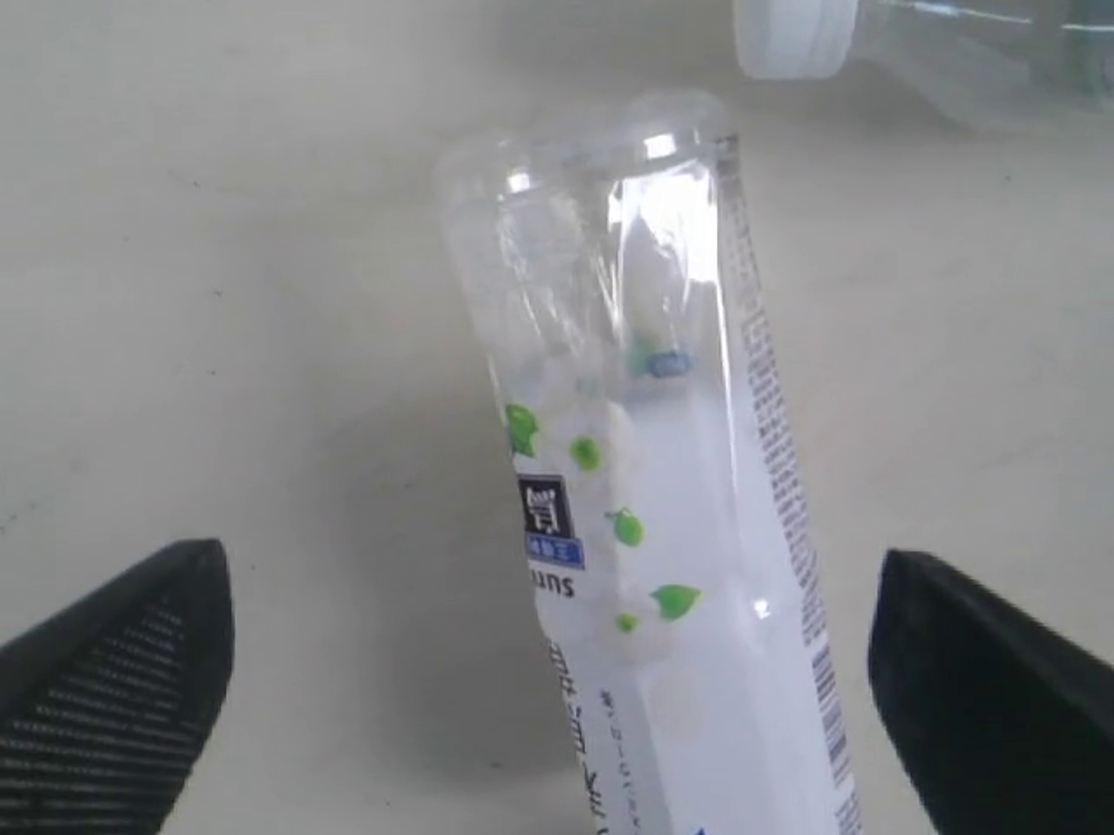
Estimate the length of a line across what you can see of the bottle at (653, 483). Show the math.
Real size ≈ 5.8 cm
Edges: (523, 509), (793, 457)
Size in the image = √((793 − 523)² + (509 − 457)²) = 275 px
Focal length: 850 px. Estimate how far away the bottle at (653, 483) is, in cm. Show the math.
Depth = focal length × real size / size in the image = 850 × 5.8 / 275 = 17.9 cm
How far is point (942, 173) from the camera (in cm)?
21.5
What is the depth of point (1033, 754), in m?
0.085
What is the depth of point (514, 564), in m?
0.232
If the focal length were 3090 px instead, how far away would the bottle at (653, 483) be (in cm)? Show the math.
Depth = focal length × real size / size in the image = 3090 × 5.8 / 275 = 65.2 cm
